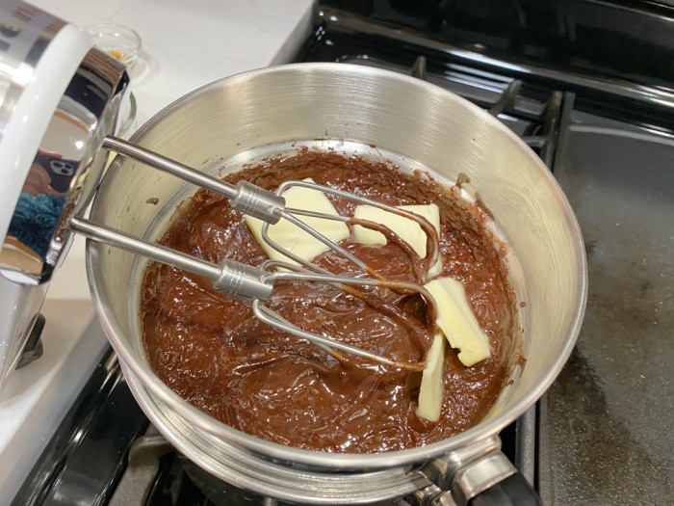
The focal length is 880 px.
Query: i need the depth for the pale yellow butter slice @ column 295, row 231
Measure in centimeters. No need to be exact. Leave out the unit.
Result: 47
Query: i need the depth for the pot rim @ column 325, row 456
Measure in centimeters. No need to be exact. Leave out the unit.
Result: 33
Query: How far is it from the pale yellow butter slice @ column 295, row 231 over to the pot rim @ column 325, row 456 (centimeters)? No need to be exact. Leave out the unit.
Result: 16
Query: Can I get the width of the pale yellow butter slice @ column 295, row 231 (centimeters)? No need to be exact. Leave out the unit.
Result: 4
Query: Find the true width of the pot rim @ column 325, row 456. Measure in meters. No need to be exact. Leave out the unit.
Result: 0.19
